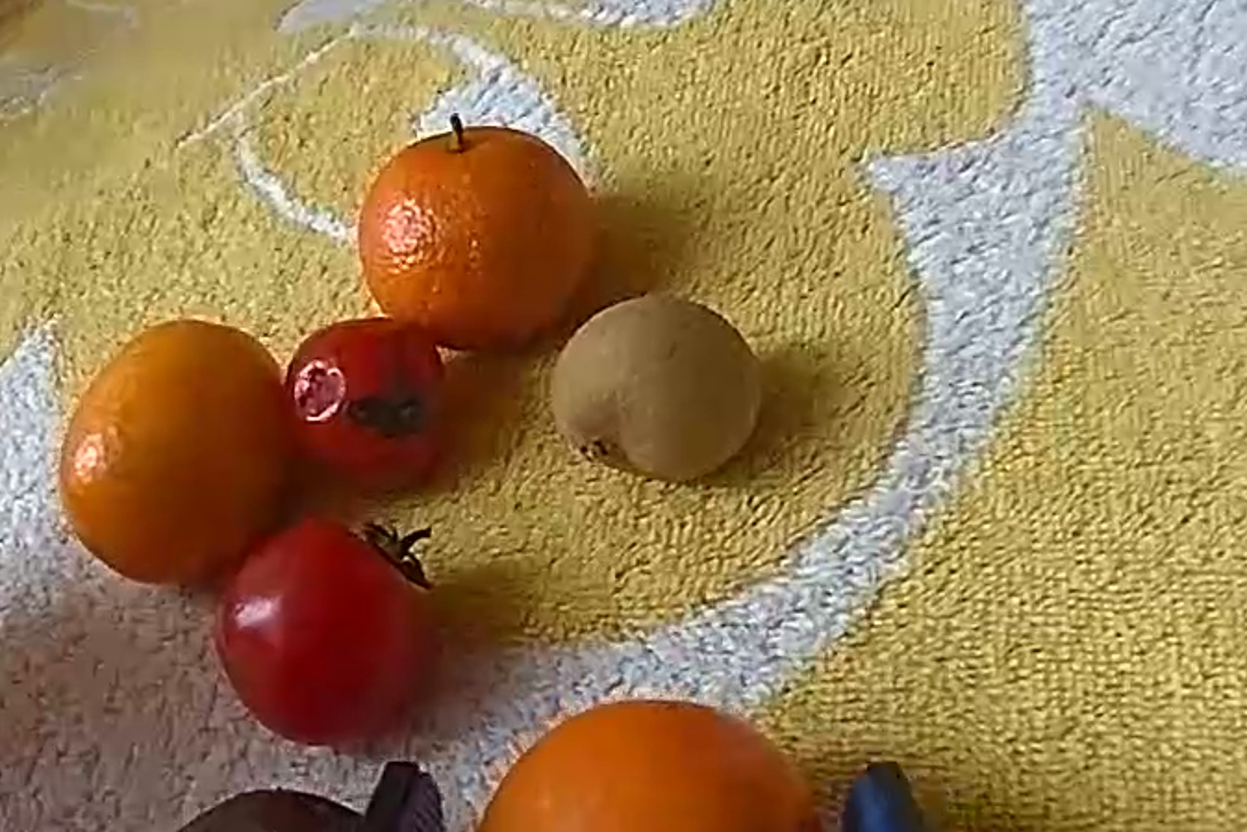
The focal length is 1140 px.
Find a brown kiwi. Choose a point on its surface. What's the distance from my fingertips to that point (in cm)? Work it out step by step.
Where the fingertips would meet: pixel (641, 826), depth ~ 12.9 cm
Brown kiwi: pixel (656, 386), depth ~ 15.4 cm
Forward = object depth - fingertip depth = 15.4 - 12.9 = 2.5 cm
Right of the fingertips ~ 0.2 cm
Down from the fingertips ~ -5.4 cm
Straight-line distance = sqrt(forward**2 + right**2 + down**2) = sqrt(2.5**2 + 0.2**2 + (-5.4)**2) = 6.0 cm
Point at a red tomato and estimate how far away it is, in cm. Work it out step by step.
Pixel: (323, 632)
Edge pixels: (310, 747), (345, 524)
Span in pixels = sqrt((345 - 310)**2 + (747 - 524)**2) = 226 px
Actual span ~ 3.1 cm
Distance = focal length * actual span / span in pixels = 1140 * 3.1 / 226 = 15.6 cm
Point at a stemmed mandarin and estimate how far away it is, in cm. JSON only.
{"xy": [475, 238], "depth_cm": 17.5}
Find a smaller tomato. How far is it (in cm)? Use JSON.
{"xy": [369, 404], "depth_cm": 16.9}
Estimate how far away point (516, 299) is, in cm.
18.0
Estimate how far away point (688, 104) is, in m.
0.22
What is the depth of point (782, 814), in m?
0.11
